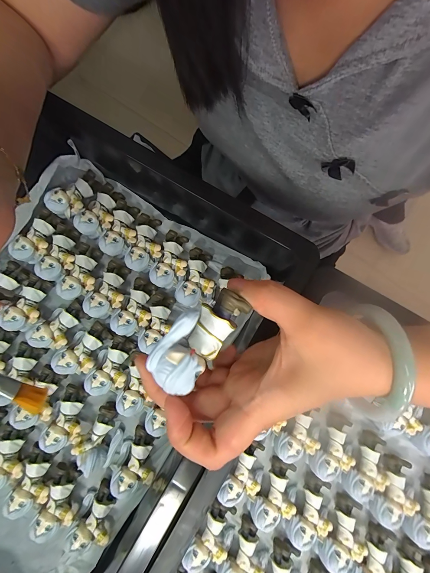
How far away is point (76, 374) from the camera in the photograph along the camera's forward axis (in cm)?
27.7

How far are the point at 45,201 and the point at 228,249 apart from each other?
0.674 feet

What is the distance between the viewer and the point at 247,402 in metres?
0.12

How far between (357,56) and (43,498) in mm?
425

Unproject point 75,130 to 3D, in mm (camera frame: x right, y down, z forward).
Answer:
(-143, -161, 266)

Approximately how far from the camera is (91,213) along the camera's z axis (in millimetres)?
284

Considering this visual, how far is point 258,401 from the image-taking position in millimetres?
124

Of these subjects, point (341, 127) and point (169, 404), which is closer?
point (169, 404)

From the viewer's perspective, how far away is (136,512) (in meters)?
0.25

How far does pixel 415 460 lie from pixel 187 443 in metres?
0.29

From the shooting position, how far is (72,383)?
279 mm

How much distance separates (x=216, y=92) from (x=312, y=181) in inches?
4.54

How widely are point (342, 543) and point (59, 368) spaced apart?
0.32m

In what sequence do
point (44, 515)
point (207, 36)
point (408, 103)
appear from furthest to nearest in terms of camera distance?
1. point (44, 515)
2. point (207, 36)
3. point (408, 103)

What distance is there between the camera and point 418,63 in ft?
0.48

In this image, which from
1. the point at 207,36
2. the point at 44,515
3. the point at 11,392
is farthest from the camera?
the point at 44,515

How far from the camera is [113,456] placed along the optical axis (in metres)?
0.26

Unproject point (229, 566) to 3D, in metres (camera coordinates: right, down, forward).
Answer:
(0.013, 0.260, 0.240)

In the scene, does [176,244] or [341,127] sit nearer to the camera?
[341,127]

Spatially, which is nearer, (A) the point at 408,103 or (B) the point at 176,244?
(A) the point at 408,103

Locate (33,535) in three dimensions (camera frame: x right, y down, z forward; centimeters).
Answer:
(-16.4, 22.5, 23.4)

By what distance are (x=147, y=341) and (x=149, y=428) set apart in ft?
0.27

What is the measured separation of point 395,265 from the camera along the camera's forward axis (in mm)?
1337
